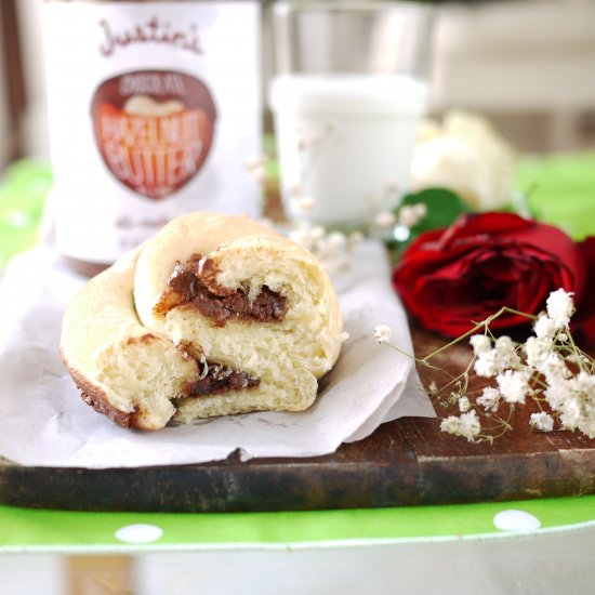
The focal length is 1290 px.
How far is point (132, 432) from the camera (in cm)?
38.2
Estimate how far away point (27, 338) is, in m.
0.431
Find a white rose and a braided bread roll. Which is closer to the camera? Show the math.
White rose: pixel (465, 160), depth ~ 60.6 cm
Braided bread roll: pixel (203, 325), depth ~ 38.9 cm
Compare the depths: 38.9 < 60.6
Closer: braided bread roll
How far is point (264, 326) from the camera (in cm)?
39.3
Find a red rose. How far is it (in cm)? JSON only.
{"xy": [486, 272], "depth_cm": 46.0}
